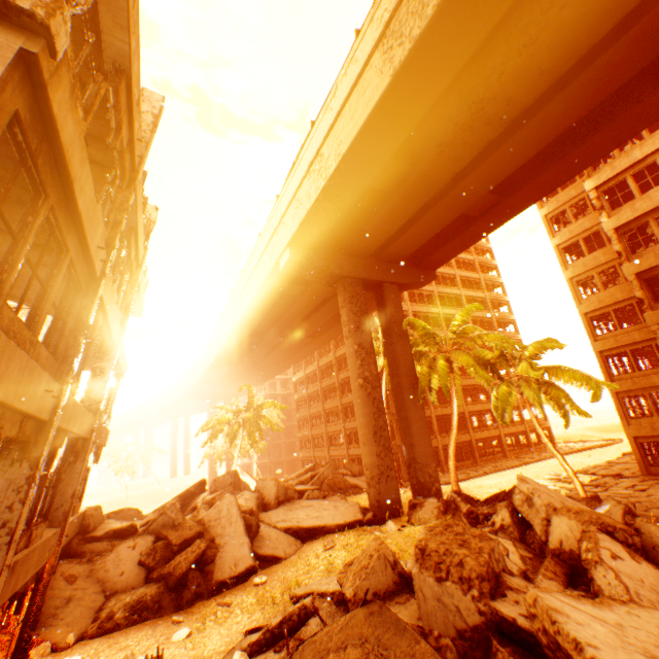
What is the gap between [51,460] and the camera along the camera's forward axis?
7.28m

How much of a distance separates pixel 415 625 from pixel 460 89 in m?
15.8

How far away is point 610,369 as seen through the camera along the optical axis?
2367 cm

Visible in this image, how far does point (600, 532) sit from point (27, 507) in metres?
10.9

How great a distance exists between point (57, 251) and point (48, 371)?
210cm

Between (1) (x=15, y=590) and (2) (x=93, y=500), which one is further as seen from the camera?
(2) (x=93, y=500)

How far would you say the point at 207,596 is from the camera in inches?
413

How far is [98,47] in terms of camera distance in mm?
6016

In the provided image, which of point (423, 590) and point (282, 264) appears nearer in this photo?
point (423, 590)

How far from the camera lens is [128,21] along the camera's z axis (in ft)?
18.2

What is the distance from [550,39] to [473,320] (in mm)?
36604

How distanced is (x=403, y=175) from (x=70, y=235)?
13630 millimetres

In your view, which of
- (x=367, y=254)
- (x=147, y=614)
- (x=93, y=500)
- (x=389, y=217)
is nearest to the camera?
(x=147, y=614)

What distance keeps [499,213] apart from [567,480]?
763 inches

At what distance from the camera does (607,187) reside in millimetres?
20016

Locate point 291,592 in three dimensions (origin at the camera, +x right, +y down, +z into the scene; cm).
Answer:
(-101, 705, 883)

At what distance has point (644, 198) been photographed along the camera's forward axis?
1847 centimetres

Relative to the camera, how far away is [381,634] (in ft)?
11.2

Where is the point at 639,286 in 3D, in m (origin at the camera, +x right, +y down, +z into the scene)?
(17.36, -2.39, 18.42)

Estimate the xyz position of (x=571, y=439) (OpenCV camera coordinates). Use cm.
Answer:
(4082, 1846, 5547)

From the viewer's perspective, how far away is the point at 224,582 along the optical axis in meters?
10.9

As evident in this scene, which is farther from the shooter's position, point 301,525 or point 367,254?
point 367,254

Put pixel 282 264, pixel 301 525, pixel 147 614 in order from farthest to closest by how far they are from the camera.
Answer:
1. pixel 282 264
2. pixel 301 525
3. pixel 147 614
